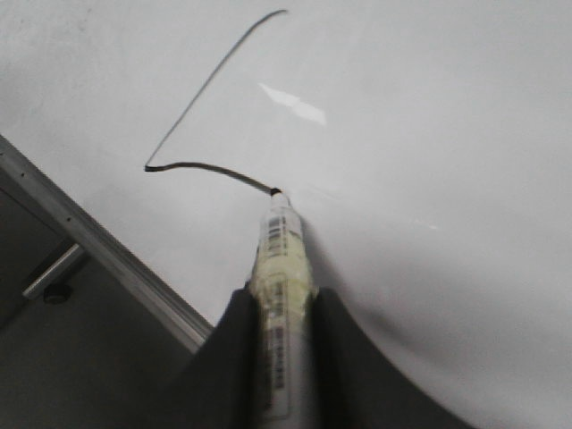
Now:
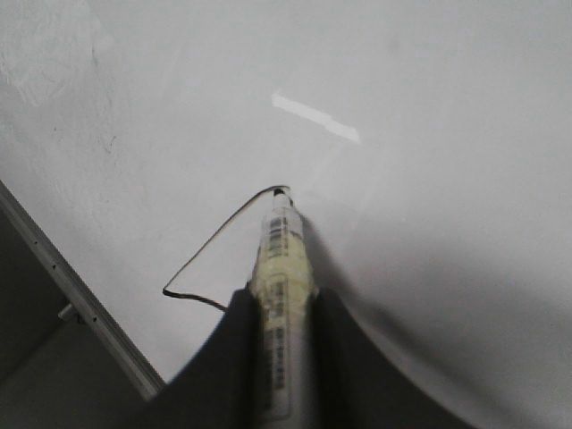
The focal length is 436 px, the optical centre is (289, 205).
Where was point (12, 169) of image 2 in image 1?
out of view
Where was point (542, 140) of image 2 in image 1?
out of view
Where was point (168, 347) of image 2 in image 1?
[152, 230]
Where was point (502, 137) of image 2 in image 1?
out of view
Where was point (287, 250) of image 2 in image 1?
moved
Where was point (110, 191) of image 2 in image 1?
[83, 74]
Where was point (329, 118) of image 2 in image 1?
out of view
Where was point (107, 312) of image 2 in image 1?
[83, 207]
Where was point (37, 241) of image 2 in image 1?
[2, 151]
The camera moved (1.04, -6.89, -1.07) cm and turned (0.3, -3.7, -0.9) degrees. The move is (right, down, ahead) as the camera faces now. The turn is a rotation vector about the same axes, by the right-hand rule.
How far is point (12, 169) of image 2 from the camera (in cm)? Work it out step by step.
Same point in image 1: out of view, so can't triangulate
Estimated depth ≈ 36.8 cm
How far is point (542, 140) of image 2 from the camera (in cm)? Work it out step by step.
Same point in image 1: out of view, so can't triangulate
Estimated depth ≈ 12.1 cm
